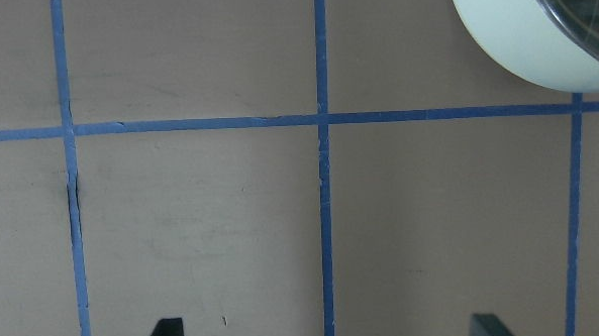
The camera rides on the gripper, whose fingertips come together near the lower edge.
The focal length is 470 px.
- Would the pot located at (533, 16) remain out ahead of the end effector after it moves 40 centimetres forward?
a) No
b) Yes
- a
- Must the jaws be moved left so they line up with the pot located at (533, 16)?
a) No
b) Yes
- a
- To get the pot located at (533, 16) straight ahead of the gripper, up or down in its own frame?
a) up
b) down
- a
